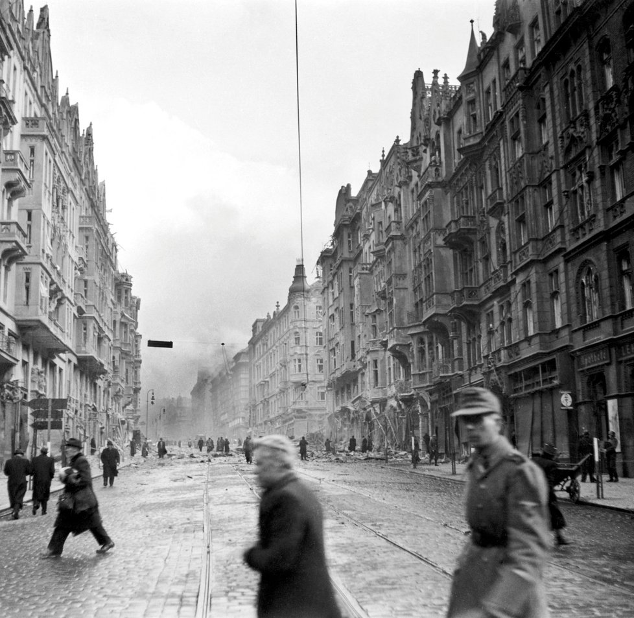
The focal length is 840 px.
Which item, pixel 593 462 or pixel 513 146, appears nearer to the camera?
pixel 593 462

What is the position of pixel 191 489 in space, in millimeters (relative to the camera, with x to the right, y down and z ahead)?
(-4106, 5920, 27406)

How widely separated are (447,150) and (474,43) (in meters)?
6.20

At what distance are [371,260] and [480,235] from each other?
30136 millimetres

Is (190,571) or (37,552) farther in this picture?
(37,552)

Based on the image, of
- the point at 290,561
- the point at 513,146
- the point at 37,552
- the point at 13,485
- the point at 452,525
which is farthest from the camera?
the point at 513,146

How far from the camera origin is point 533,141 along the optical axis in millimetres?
34594

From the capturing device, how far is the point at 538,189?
34.0 metres

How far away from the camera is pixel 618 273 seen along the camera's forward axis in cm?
2734

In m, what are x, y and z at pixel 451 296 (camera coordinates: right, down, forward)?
(7.22, -0.70, 44.94)

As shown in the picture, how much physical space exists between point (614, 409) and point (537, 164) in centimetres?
1174

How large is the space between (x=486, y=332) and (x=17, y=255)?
2267 centimetres

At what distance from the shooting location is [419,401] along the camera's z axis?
5300 cm

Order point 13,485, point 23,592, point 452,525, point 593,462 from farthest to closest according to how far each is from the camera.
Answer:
point 593,462
point 13,485
point 452,525
point 23,592

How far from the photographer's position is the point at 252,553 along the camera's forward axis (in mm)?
4422

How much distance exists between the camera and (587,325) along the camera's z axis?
2888 centimetres

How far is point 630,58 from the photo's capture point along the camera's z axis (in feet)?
88.8

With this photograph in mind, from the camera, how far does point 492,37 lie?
129 ft

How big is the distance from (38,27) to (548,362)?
36.0 m

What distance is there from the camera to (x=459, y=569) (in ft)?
13.5

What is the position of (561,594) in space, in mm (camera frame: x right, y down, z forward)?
(2482, 2900, 8492)

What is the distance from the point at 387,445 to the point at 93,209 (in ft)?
106
